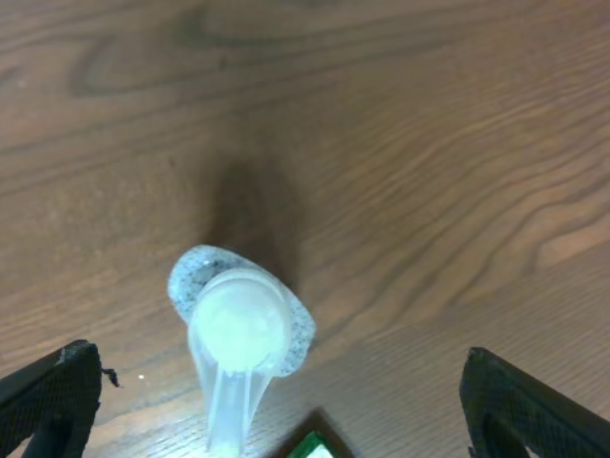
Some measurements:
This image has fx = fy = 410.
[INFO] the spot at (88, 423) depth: 8.9 centimeters.
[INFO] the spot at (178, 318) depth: 29.2 centimeters.
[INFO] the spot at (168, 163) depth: 30.0 centimeters.
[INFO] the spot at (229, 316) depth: 16.8 centimeters.
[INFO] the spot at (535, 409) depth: 7.0 centimeters.
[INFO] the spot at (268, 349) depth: 17.5 centimeters.
